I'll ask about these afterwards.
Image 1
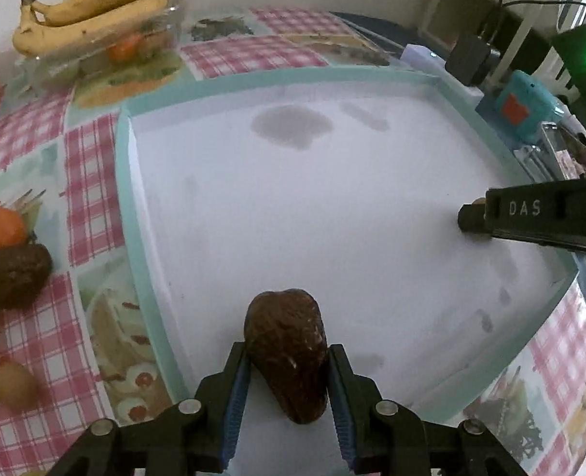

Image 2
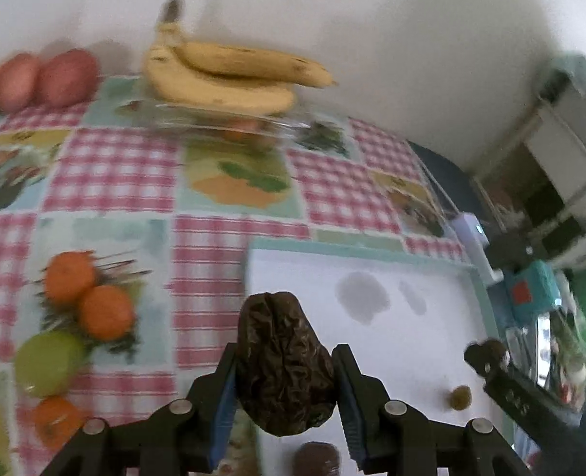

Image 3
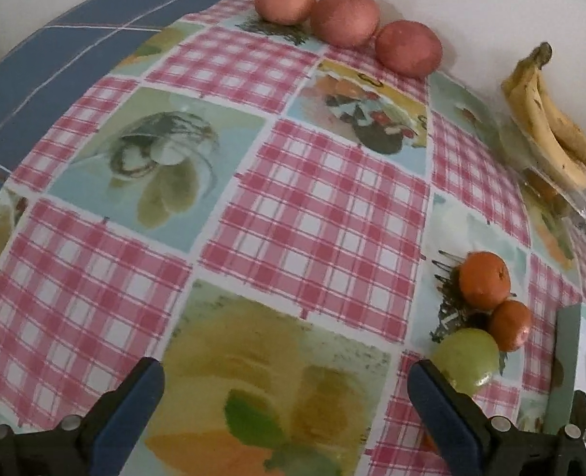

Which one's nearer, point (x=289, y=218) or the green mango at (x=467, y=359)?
the green mango at (x=467, y=359)
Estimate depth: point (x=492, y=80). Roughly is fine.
31 centimeters
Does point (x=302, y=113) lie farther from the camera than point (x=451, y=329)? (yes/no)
yes
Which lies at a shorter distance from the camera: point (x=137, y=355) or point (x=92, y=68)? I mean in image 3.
point (x=137, y=355)
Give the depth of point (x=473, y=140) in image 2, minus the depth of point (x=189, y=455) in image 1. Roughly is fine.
48 centimeters
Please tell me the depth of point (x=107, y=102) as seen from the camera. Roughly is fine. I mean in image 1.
19 centimeters
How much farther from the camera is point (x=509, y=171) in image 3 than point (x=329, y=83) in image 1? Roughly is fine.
4 centimeters
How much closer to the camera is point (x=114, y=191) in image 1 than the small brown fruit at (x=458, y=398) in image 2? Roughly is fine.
6 centimeters
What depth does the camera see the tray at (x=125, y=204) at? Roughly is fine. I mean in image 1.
12 centimeters
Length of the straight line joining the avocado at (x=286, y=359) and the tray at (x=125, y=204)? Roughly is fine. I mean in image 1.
10 centimeters
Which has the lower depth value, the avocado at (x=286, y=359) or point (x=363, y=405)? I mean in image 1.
point (x=363, y=405)
